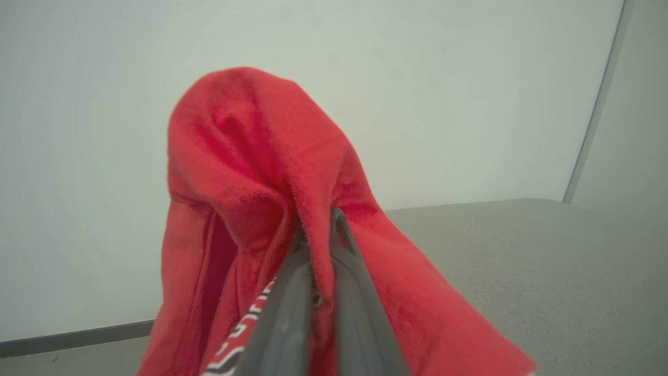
Give an estimate of the distance between pixel 529,326 and pixel 216,33. Answer in metres. No need to be exact. Answer in JSON. Answer: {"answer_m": 0.70}
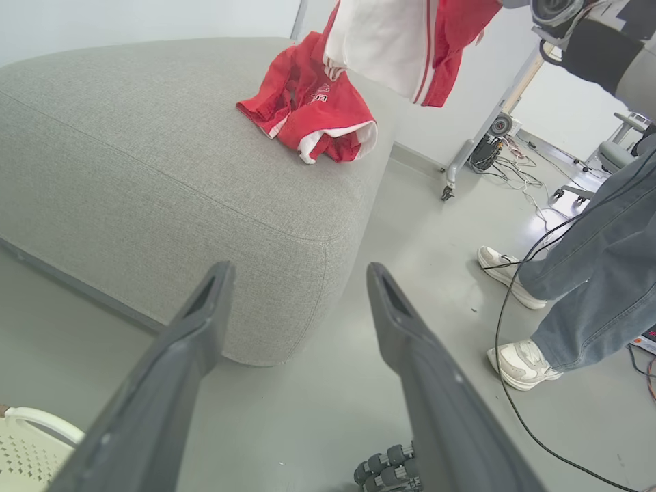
Give an estimate of the distance between pixel 374,414 and the bare grey floor at 438,272. Answer in metres. No need to be exact. Answer in JSON. Answer: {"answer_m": 0.56}
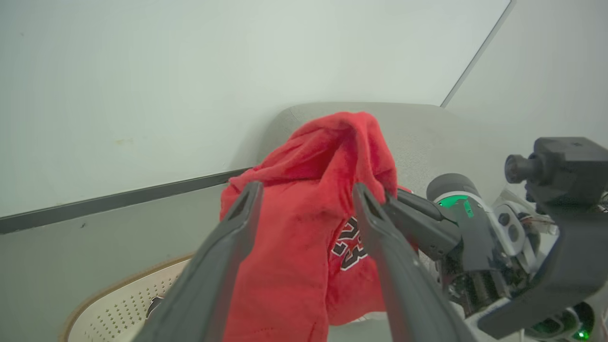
Give an estimate of the distance between the jersey at 308,156 and pixel 188,212. Answer in metres. No need to be exact. Answer in JSON. Answer: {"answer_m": 0.63}
